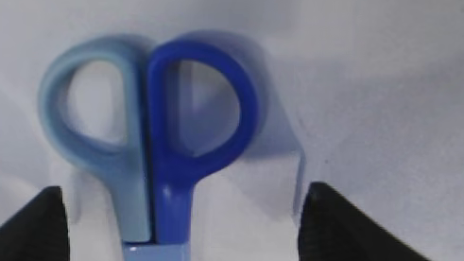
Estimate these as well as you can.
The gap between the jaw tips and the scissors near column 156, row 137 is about 21 mm.
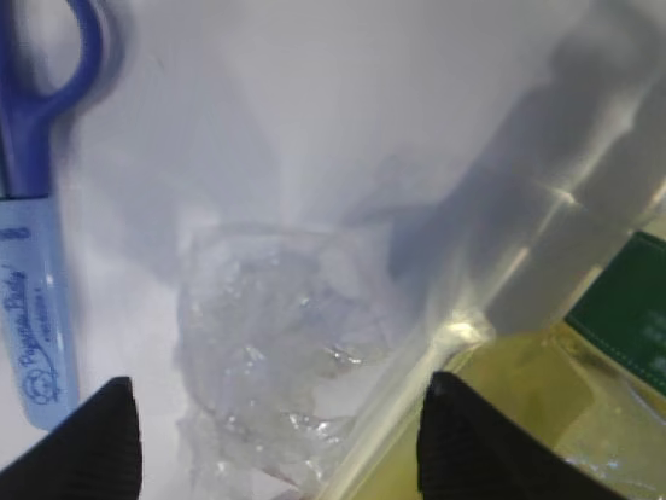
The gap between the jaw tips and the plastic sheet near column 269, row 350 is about 49 mm.
